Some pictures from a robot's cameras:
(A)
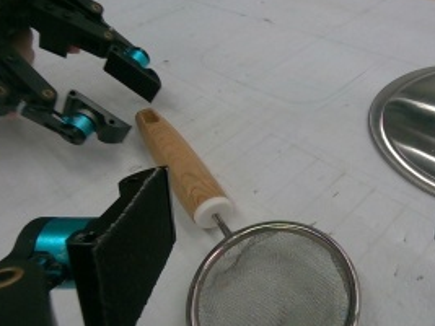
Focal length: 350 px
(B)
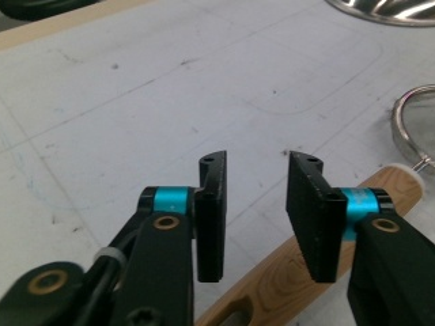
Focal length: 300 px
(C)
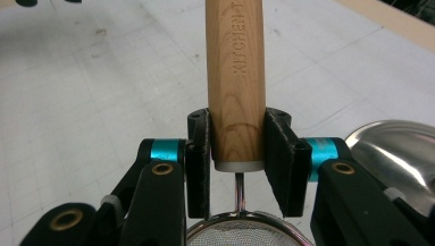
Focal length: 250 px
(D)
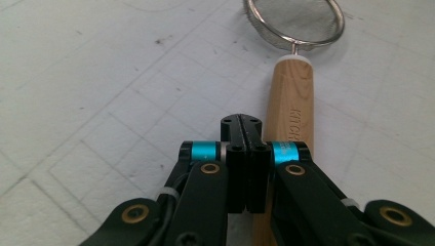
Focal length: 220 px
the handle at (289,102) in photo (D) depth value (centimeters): 10
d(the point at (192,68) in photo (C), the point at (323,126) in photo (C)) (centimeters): 16
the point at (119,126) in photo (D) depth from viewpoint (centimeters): 12
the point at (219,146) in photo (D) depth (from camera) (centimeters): 8
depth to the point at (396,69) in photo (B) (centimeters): 23
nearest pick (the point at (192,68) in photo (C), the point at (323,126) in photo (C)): point at (323,126) in photo (C)
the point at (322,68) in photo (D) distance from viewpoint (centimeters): 15
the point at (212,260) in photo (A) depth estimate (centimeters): 16
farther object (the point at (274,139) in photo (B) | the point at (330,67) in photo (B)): point at (330,67) in photo (B)
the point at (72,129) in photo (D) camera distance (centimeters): 12
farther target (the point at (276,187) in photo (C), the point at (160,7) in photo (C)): point at (160,7) in photo (C)
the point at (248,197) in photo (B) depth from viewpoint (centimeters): 15
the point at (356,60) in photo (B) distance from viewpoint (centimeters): 24
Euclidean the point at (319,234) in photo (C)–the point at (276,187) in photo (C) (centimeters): 2
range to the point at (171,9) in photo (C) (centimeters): 38
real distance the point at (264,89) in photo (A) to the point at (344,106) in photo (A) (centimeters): 7
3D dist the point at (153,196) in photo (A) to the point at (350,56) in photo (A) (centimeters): 25
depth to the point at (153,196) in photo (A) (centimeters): 9
